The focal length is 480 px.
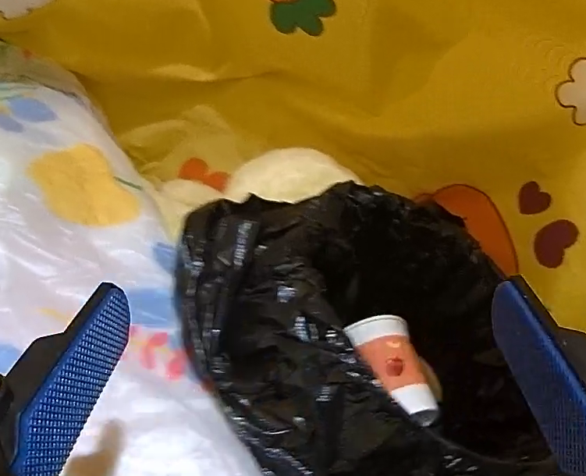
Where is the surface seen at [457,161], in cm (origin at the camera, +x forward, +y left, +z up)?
(44.6, -16.3, 7.2)

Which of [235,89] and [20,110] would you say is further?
[235,89]

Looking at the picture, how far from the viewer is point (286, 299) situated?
0.224m

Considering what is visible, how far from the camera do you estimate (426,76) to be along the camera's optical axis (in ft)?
1.371

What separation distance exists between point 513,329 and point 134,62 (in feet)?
1.406

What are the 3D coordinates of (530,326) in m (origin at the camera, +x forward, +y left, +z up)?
(0.090, -0.049, -0.020)

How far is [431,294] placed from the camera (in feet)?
1.260

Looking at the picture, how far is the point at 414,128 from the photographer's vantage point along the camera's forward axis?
1.436 feet

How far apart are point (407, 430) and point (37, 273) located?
0.201 metres

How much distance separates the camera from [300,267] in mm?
234

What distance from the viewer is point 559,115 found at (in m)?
0.374

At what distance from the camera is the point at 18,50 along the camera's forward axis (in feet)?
1.128

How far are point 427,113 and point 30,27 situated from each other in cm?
37.1

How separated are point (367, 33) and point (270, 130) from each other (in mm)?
167

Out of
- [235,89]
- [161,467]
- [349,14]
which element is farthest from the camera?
[235,89]

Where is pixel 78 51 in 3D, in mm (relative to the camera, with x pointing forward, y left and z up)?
(379, 199, 163)

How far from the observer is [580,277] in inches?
16.28

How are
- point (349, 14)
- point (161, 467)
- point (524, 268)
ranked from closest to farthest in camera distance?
1. point (161, 467)
2. point (349, 14)
3. point (524, 268)

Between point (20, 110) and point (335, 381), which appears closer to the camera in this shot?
point (335, 381)

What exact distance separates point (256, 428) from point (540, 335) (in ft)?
0.529

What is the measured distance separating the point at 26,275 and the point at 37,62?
23.1 centimetres

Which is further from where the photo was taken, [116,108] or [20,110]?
[116,108]

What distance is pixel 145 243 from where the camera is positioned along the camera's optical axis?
0.291 metres
